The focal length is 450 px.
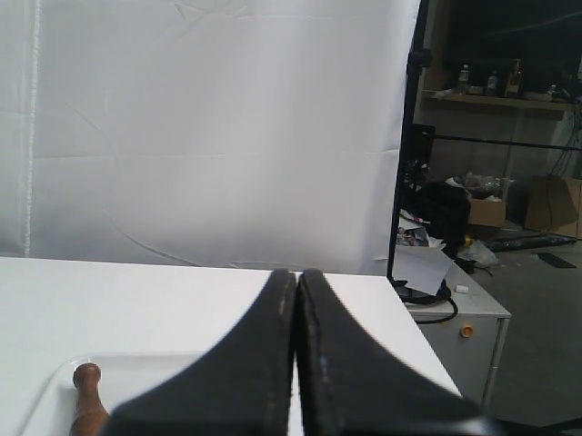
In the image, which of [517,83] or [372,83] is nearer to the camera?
[372,83]

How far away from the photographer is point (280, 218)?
0.815 m

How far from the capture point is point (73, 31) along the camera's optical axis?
2.308 ft

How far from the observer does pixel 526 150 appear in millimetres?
3843

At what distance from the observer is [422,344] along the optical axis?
0.579m

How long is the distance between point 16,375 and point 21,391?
27 mm

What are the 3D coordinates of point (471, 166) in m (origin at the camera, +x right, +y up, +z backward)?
(1.572, 0.286, -3.912)

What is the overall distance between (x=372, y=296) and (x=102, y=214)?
1.592 ft

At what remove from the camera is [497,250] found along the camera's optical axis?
3424 millimetres

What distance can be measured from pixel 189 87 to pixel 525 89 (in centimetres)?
369.2

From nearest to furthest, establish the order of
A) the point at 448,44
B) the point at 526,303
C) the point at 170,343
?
the point at 170,343
the point at 526,303
the point at 448,44

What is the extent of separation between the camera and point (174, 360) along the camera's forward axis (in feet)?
1.619

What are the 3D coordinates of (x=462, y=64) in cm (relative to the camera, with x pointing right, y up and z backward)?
(141.0, 111.3, -370.4)

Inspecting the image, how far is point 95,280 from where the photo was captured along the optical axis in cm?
65.7

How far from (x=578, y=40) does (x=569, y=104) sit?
503 millimetres

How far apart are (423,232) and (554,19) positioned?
2.113 m

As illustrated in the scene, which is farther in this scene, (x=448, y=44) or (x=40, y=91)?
(x=448, y=44)

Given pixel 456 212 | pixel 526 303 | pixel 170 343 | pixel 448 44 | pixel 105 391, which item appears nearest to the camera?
pixel 105 391

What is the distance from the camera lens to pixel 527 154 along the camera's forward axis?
151.56 inches

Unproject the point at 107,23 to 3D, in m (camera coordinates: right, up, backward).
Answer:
(-0.285, 0.276, -0.706)

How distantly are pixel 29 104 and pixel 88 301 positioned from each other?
13.65 inches

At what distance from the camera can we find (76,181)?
0.774 metres

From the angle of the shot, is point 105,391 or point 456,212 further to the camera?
point 456,212
